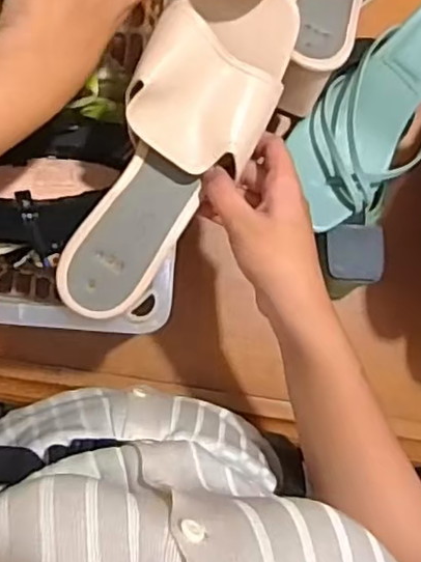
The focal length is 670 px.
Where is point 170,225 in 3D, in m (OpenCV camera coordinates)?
(-0.026, -0.036, 0.430)

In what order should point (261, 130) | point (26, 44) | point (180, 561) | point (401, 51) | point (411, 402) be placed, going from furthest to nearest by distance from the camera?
point (411, 402), point (401, 51), point (261, 130), point (26, 44), point (180, 561)

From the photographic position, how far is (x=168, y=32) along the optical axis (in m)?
0.403

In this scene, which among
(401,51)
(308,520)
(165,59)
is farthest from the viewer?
(401,51)

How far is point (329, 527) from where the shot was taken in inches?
11.53

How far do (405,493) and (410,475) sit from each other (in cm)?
1.2

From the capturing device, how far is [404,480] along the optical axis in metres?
0.423

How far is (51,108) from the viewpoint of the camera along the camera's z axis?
1.221 ft

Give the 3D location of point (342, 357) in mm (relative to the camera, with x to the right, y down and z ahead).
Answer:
(81, 47, 414)

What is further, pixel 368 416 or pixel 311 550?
pixel 368 416

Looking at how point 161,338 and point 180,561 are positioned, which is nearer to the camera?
point 180,561

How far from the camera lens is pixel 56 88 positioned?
0.372 meters

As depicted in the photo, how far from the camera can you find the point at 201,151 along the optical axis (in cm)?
41.5

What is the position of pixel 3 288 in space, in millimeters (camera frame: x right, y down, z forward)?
(-177, 7, 560)

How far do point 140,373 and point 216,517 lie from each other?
294 mm

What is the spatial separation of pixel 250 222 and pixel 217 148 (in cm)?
5.1

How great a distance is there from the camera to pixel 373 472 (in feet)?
1.368

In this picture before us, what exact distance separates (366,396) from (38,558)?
0.237 meters

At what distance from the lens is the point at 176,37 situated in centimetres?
40.0

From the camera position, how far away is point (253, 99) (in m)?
0.424

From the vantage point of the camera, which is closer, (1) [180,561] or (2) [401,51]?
(1) [180,561]

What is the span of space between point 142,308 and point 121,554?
197mm

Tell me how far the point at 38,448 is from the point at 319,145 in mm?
326
